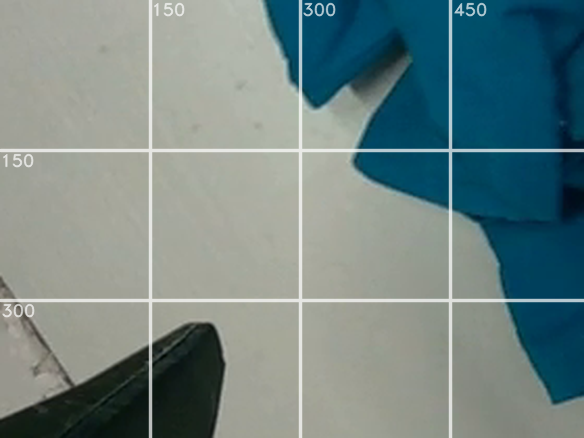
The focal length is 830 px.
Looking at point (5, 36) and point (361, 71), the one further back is point (5, 36).
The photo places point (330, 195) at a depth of 0.321 metres.
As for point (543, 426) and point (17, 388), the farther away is point (17, 388).
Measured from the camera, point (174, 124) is 0.339 metres away.
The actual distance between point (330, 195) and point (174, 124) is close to 0.070 metres.
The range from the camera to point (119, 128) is 0.348 metres.
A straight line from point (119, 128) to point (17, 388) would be 0.137 metres long.
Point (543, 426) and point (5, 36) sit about 0.269 metres from each other.
